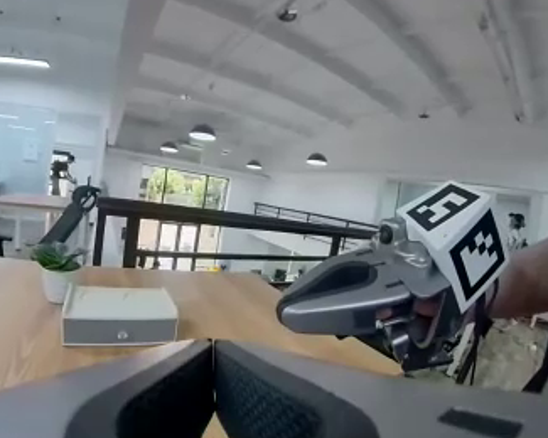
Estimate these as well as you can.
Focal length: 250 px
- Determine the additional camera distance of pixel column 14, row 159 over pixel column 322, row 356.
- By about 255 centimetres.
- Determine the additional camera distance of pixel column 425, row 140 over pixel column 199, row 368.
- By about 558 centimetres.
- Could you tell me how far apart pixel column 14, row 159 and pixel column 263, row 64 really are?
- Straight line: 520 centimetres.
